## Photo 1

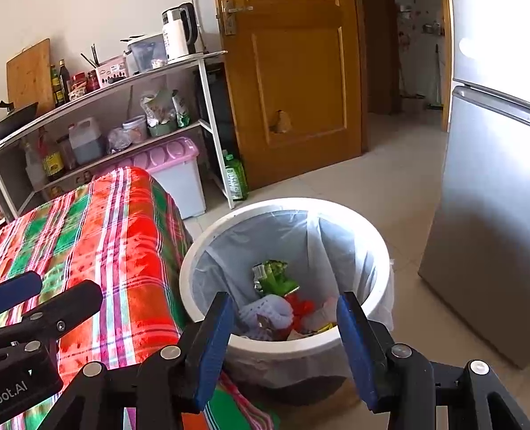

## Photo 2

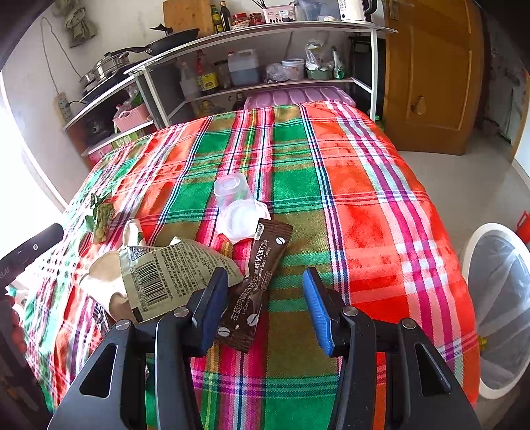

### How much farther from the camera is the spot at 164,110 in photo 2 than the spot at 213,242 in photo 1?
42.5 centimetres

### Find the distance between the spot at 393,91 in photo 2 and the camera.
71.5 centimetres

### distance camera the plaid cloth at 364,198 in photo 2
15.9 centimetres

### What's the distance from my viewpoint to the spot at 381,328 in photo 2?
6.7 centimetres

